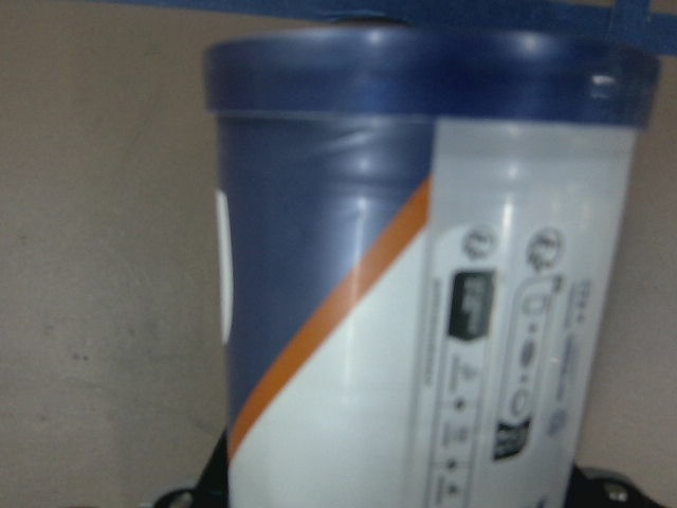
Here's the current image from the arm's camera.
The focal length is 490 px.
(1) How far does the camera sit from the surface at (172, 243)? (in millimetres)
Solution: about 138 millimetres
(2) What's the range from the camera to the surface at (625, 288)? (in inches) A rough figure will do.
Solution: about 6 inches
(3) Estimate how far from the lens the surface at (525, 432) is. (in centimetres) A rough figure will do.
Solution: about 10 centimetres
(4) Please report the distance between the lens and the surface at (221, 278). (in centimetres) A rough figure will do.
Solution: about 14 centimetres
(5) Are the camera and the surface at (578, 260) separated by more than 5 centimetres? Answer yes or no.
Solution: yes
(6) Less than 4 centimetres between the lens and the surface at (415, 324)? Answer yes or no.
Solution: no
